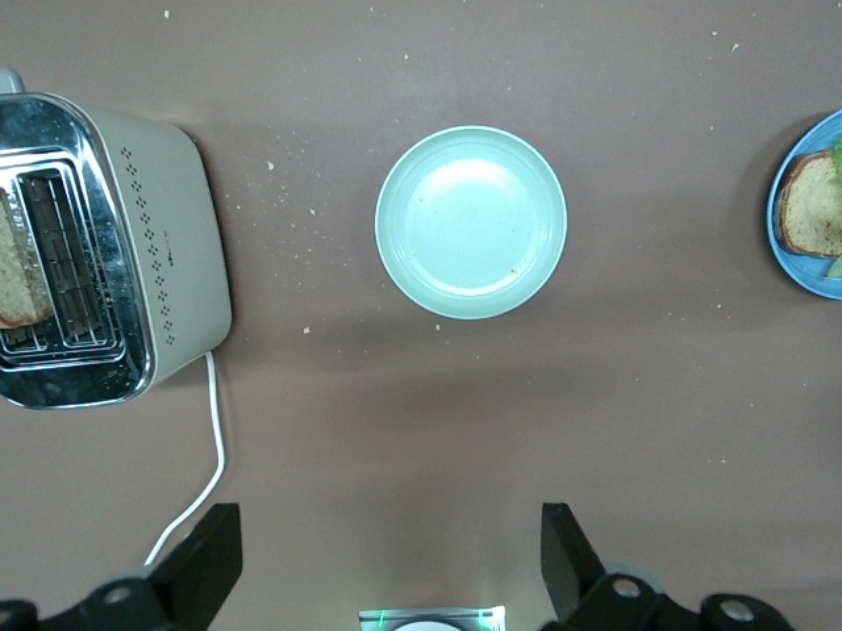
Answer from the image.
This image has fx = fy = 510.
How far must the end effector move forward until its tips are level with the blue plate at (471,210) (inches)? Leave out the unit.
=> 15.4
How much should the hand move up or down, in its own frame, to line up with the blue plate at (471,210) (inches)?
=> up: 5.7
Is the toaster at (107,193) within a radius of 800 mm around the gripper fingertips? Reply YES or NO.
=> YES
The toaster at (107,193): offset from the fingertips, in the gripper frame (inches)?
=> left: 9.1, then up: 5.5, then forward: 9.1
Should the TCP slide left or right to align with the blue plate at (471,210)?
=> right
